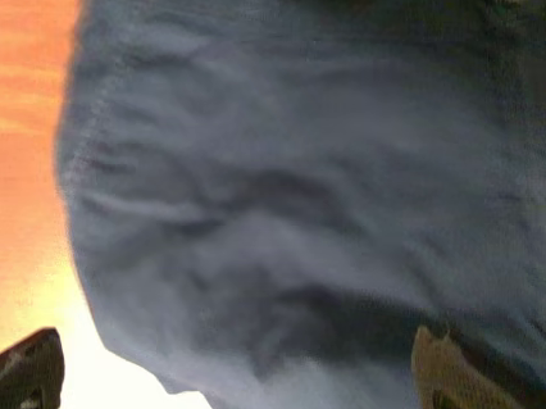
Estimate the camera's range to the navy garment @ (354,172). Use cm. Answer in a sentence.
From the lens, the navy garment @ (354,172) is about 20.4 centimeters away.
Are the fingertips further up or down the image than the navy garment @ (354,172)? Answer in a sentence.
The fingertips are further down in the image.
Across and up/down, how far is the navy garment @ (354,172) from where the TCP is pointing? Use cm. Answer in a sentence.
Lining up the fingers on the navy garment @ (354,172) means moving them 5.8 centimeters right and 0.3 centimeters up.
